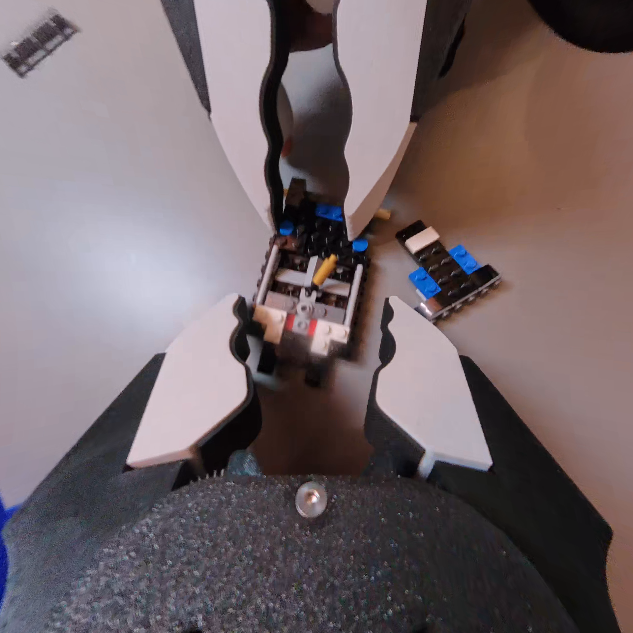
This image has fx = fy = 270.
Check the photo: how much farther is the grey desk @ x=103, y=205 than the spot at pixel x=245, y=131?
A. 5.0 cm B. 2.5 cm C. 20.6 cm D. 10.2 cm
-> A.
camera to the black-and-white brick chassis @ x=310, y=284 distance pls
A. 13.7 cm B. 6.5 cm C. 1.4 cm D. 3.0 cm
-> A.
Camera distance of the spot at pixel x=102, y=170?
A. 16.2 cm B. 27.4 cm C. 78.6 cm D. 46.4 cm
-> A.
Which is nearer to the camera, would you say: the spot at pixel x=62, y=87 or the spot at pixel x=265, y=220?
A. the spot at pixel x=62, y=87 B. the spot at pixel x=265, y=220
-> B.
Could you estimate how far the spot at pixel x=127, y=65 is from the camera?
A. 17.3 cm B. 38.0 cm
-> A.
Distance of the spot at pixel x=627, y=319 from the lens?
A. 9.7 cm B. 14.0 cm
-> B.
Would the spot at pixel x=347, y=355 be more than 5.9 cm from the camera in this shot?
A. No B. Yes
-> B.
how far is it the grey desk @ x=103, y=205 to the spot at pixel x=62, y=87
A. 9.0 cm B. 19.3 cm
-> A.
